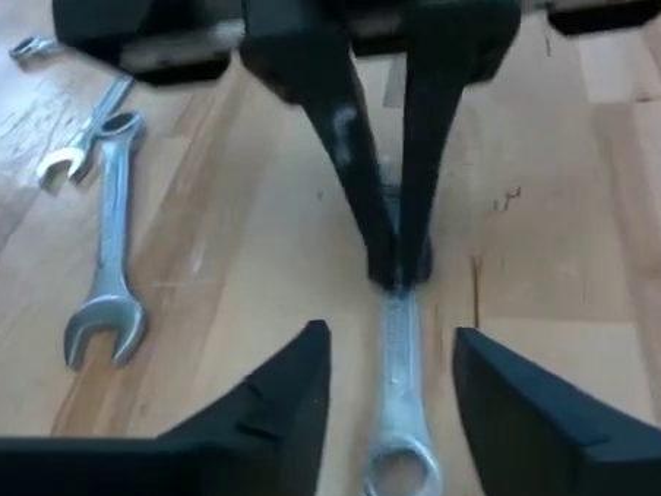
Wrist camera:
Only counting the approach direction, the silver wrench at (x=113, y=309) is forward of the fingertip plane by 6 cm.
